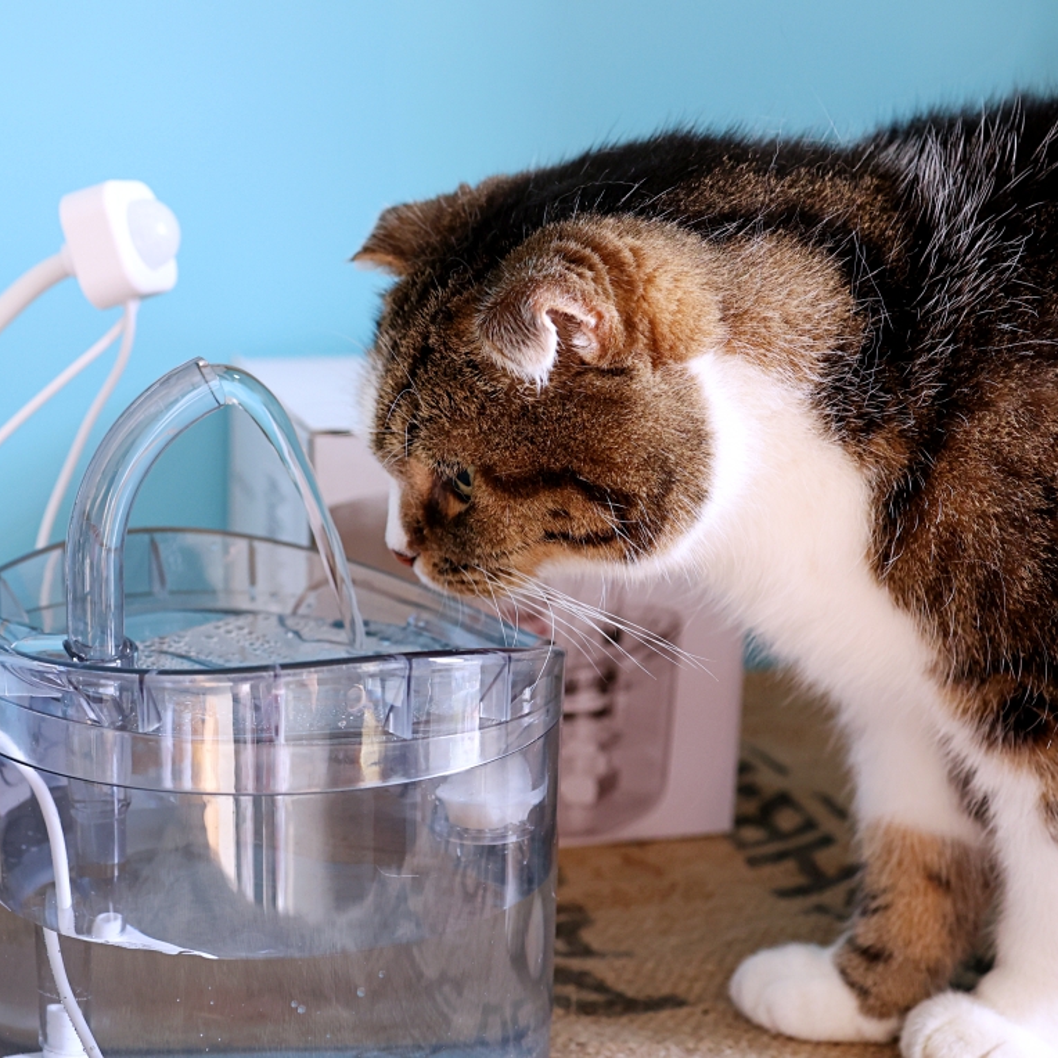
The actual length of the white box @ (611, 698) is close to 233 mm.
In camera coordinates, the arched plastic tube has a depth of 564 mm.
The width of the arched plastic tube is 91 mm.
The estimated distance from the arched plastic tube @ (128, 479) to the white box @ (611, 698) is 229 mm.
